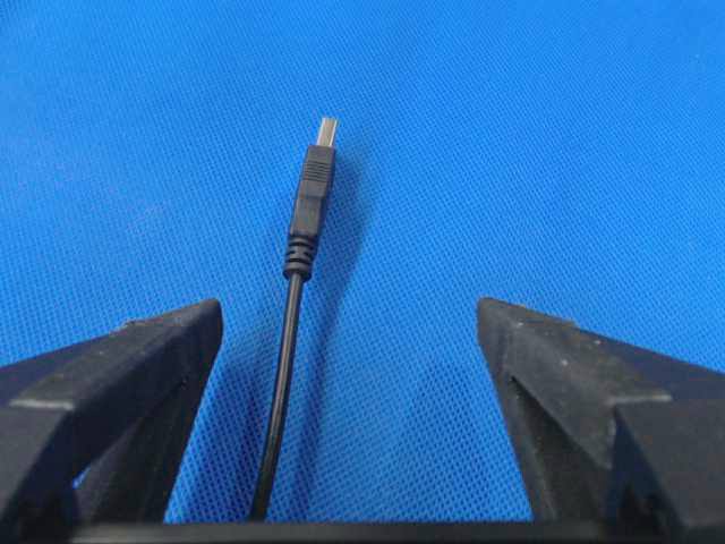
**Give a pixel on a small plug, and its distance along the optical axis in centimetres.**
(313, 180), 17.7 centimeters

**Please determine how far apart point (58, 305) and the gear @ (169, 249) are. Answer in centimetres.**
Not in frame.

**Looking at this photo, what's the depth of point (450, 17) (centimetres)?**
22.9 centimeters.

**What is the distance between point (80, 90) and point (564, 306), measured point to point (centimetres)?**
14.1 centimeters.

